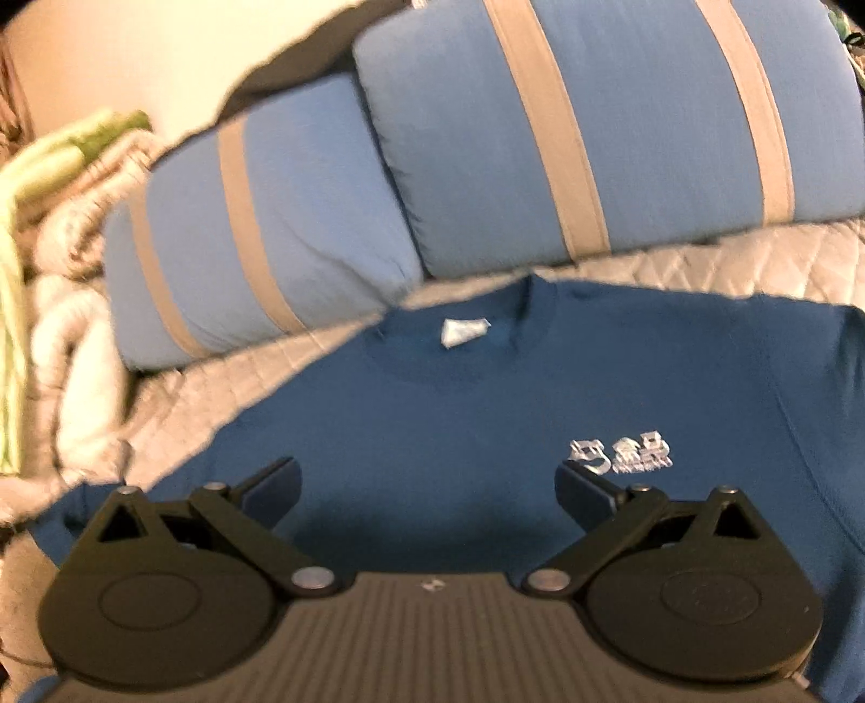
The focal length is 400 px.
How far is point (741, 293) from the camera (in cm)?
25.3
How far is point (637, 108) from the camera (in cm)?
27.7
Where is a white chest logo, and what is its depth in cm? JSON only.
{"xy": [635, 457], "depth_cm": 21.9}
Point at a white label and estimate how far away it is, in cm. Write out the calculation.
Location: (458, 333)
Opposite edges: (441, 333), (486, 333)
Span in the image = 486 - 441 = 45 px
Physical span ≈ 4.3 cm
Depth = focal length × physical span / span in the image = 400 × 4.3 / 45 = 38.2 cm
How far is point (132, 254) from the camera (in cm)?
51.4
